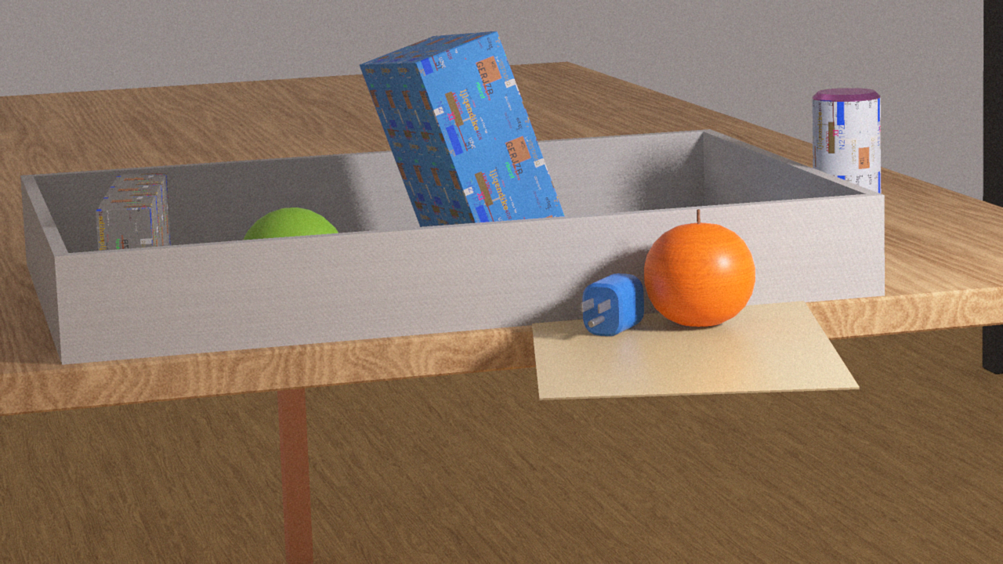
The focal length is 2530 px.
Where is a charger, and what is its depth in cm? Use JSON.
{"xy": [613, 305], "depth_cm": 174.5}
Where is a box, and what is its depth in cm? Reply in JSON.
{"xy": [461, 131], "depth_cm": 182.8}
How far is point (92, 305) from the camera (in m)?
1.727
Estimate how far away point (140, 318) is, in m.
1.737
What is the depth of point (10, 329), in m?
1.852
